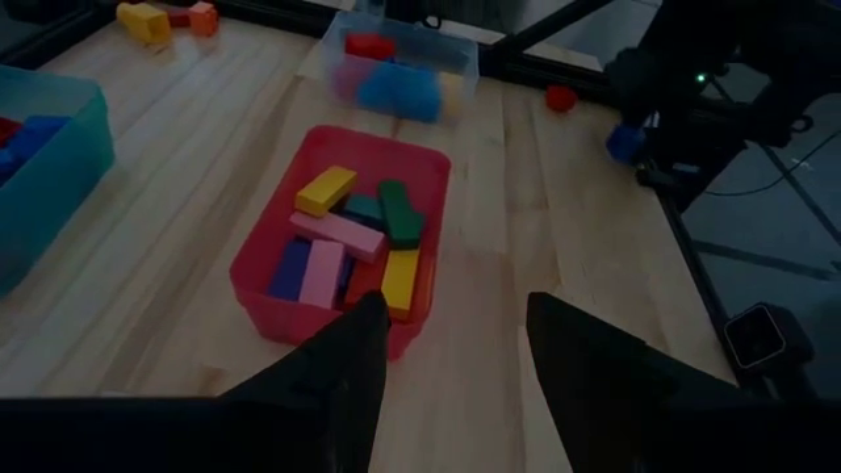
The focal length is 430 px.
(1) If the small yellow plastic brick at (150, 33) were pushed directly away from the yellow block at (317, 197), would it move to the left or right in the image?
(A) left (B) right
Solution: (A)
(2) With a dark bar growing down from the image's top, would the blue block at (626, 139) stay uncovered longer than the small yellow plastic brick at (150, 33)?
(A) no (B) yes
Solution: (B)
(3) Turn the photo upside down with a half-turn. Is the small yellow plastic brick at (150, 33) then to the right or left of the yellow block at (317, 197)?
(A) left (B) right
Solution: (B)
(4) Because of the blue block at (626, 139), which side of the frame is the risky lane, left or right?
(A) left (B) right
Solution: (B)
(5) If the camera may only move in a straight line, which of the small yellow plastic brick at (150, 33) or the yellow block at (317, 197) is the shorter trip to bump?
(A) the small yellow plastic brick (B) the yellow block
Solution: (B)
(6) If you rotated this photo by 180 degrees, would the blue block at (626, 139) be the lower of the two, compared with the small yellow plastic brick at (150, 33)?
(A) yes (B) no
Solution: (B)
